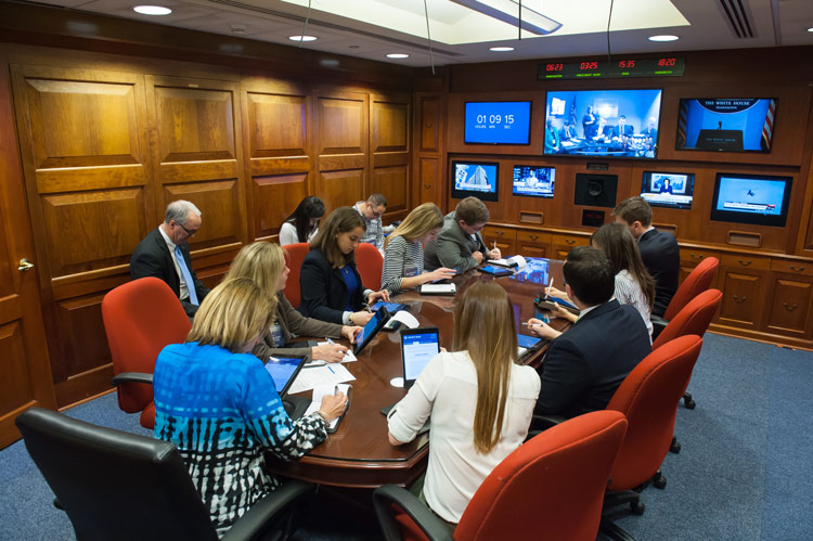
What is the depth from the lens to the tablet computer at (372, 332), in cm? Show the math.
Edges: (386, 309), (353, 352)
Real size parallel to the image plane ≈ 25.0 cm
Apparent size = sqrt((386 - 353)^2 + (352 - 309)^2) = 54 px
Focal length ≈ 540 px
Depth = focal length * real size / apparent size = 540 * 25.0 / 54 = 250.0 cm
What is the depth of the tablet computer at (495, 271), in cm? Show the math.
Edges: (478, 268), (513, 274)
Real size parallel to the image plane ≈ 26.4 cm
Apparent size = sqrt((513 - 478)^2 + (274 - 268)^2) = 36 px
Depth = focal length * real size / apparent size = 540 * 26.4 / 36 = 396.0 cm
